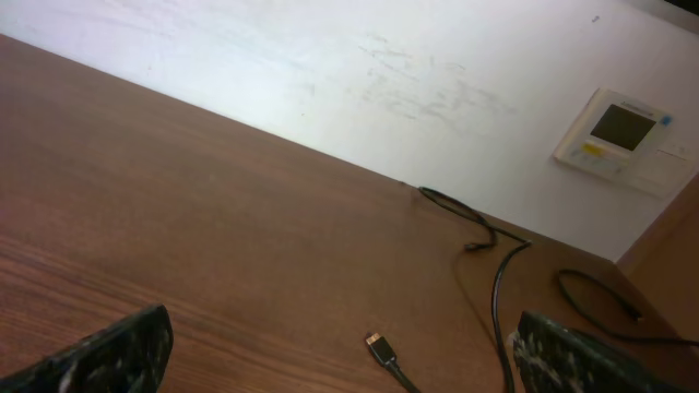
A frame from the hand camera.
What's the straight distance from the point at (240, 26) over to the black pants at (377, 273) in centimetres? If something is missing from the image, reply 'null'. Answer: null
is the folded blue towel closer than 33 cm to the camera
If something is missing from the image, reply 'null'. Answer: null
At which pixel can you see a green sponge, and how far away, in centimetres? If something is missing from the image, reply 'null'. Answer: null
From where this photo was taken, how far away is the small panel in centimetres? If something is missing from the image, reply 'null'. Answer: About 56.2 cm.
